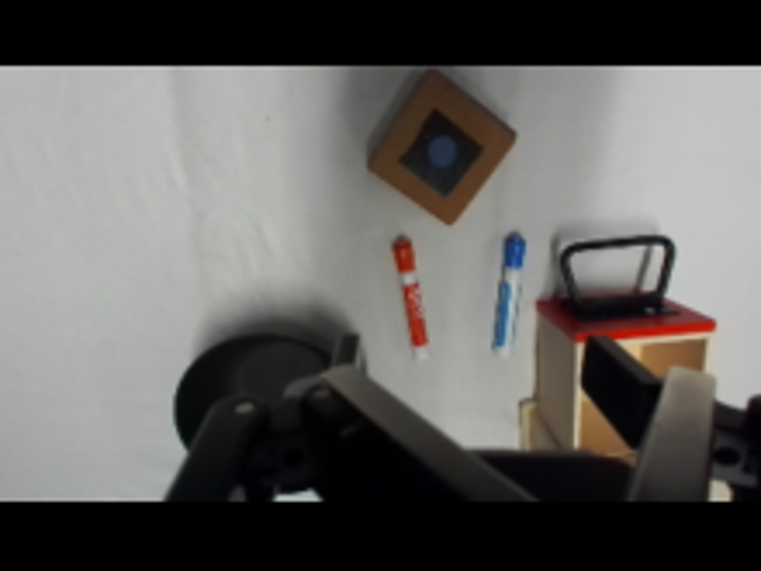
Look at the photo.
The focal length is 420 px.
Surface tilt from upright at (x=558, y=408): 1 degree
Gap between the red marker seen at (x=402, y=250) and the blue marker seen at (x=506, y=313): 6.9 cm
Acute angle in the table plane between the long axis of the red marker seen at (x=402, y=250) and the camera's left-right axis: 79 degrees
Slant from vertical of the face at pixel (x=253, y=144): 90 degrees
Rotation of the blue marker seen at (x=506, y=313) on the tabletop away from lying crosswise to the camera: 89 degrees
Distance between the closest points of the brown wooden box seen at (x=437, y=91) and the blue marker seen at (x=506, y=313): 6.3 cm
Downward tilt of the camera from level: 70 degrees
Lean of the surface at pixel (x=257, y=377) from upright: 89 degrees
